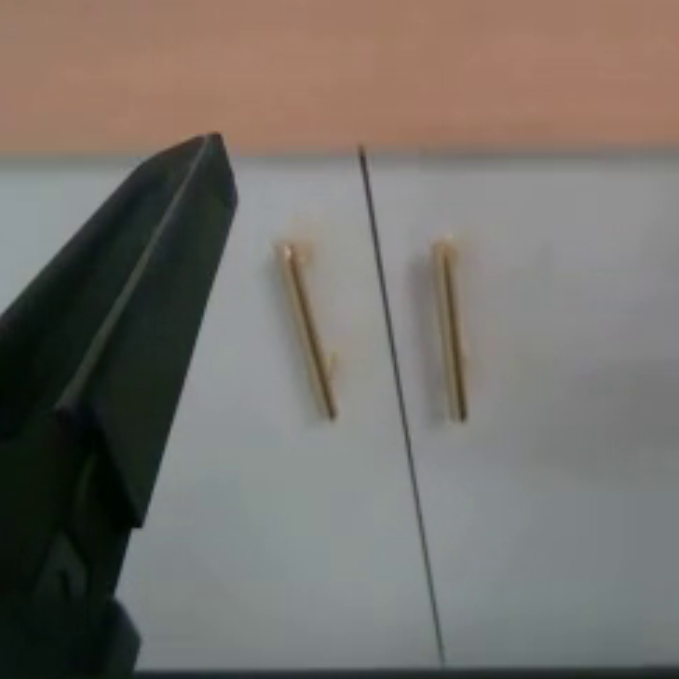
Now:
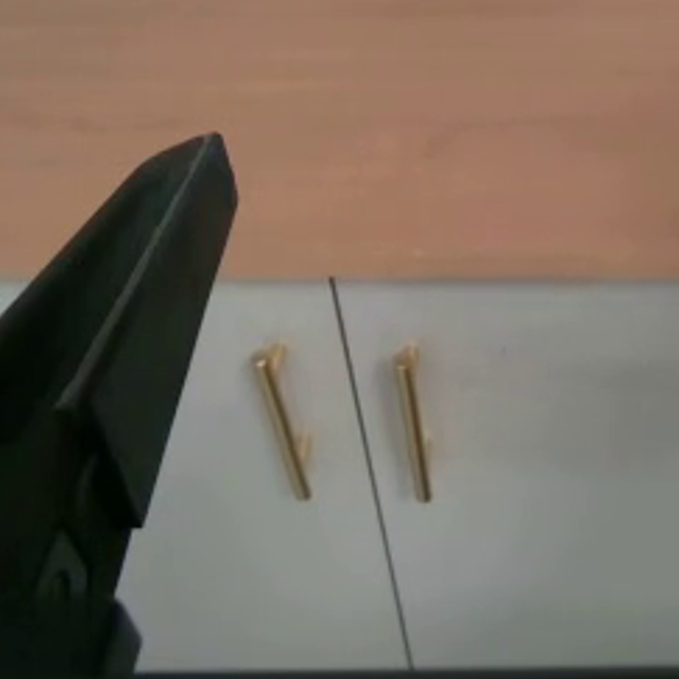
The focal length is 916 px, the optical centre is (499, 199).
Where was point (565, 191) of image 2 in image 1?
[618, 60]
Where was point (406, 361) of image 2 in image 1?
[443, 258]
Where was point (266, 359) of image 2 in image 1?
[292, 249]
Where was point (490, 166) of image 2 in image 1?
[533, 39]
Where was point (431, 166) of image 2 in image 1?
[469, 39]
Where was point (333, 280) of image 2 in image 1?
[364, 154]
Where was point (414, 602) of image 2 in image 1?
[444, 550]
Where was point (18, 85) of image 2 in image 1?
out of view
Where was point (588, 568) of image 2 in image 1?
[629, 508]
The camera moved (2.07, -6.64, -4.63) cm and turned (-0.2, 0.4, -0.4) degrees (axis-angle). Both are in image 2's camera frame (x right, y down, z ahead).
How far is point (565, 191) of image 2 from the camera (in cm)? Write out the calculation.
Same point in image 1: (618, 60)
Lens distortion: small
With the camera's turn undone = (618, 60) rotated by (0.2, -0.4, 0.4) degrees = (613, 58)
Parallax in y = 58 - 191 = -133 px
Pixels from centre = 58 - 199 = -141 px
Depth = (focal length * move down - pixels from centre * move ahead) / parallax = (916 * (-6.64) - (-141) * (-4.63)) / (-133) = (-6082.24 - 652.83) / (-133) = -6735.07 / (-133) = 50.6 cm
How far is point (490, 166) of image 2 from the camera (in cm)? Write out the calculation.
Same point in image 1: (533, 39)
Lens distortion: small
With the camera's turn undone = (533, 39) rotated by (0.2, -0.4, 0.4) degrees = (528, 36)
Parallax in y = 36 - 166 = -130 px
Pixels from centre = 36 - 199 = -163 px
Depth = (focal length * move down - pixels from centre * move ahead) / parallax = (916 * (-6.64) - (-163) * (-4.63)) / (-130) = (-6082.24 - 754.69) / (-130) = -6836.93 / (-130) = 52.6 cm
